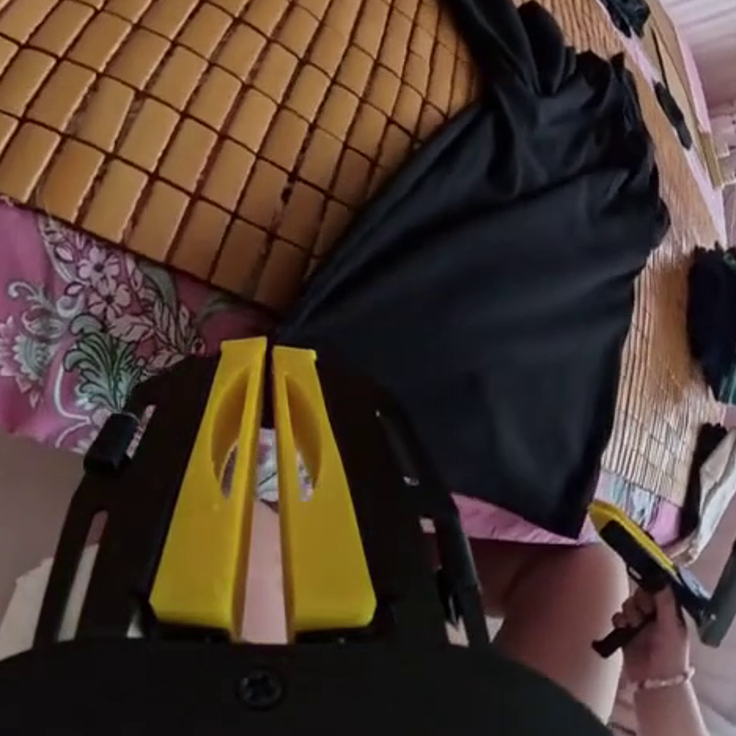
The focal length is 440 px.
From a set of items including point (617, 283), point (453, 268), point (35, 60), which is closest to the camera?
point (35, 60)

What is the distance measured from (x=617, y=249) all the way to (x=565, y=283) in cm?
14.6

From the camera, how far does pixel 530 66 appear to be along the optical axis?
41.5cm

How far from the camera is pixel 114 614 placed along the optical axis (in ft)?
0.176

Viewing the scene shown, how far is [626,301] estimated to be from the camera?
1.842 feet

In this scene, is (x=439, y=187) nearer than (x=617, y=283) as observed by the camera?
Yes

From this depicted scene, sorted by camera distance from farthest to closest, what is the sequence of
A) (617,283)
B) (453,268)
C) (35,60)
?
(617,283), (453,268), (35,60)

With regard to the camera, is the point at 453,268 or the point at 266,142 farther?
the point at 453,268

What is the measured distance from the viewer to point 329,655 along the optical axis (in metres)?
0.052

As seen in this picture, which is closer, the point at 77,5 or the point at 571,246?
the point at 77,5

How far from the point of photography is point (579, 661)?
51.9 centimetres

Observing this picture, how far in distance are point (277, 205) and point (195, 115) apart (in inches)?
2.99

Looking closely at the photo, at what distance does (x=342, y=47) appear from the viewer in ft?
0.953

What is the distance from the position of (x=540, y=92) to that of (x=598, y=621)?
70.4 cm

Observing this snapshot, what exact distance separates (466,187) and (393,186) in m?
0.095

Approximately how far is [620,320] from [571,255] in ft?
0.502

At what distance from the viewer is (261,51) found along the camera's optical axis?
0.251 m

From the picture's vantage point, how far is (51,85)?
170 mm

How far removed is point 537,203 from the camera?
1.370ft

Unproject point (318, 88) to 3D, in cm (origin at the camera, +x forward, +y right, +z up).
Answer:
(27.8, -2.8, 19.9)

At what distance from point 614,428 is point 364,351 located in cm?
49.0

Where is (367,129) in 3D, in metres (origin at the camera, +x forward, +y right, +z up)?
(0.306, 0.005, 0.178)

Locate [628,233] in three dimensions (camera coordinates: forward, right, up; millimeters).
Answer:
(540, 359, 171)
